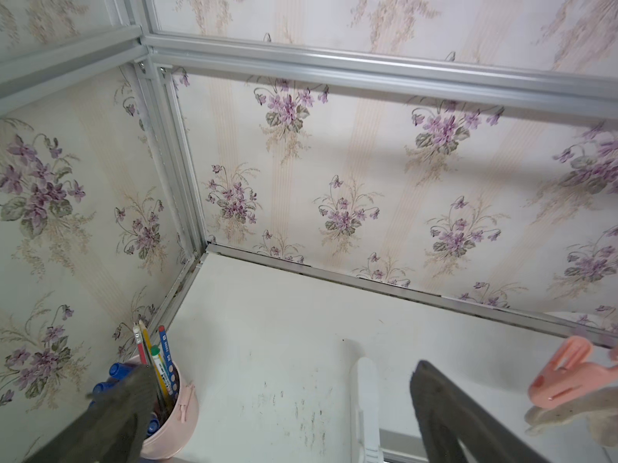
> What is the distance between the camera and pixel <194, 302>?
around 494mm
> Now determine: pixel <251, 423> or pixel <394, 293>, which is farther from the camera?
pixel <394, 293>
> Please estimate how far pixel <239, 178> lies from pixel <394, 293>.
around 394mm
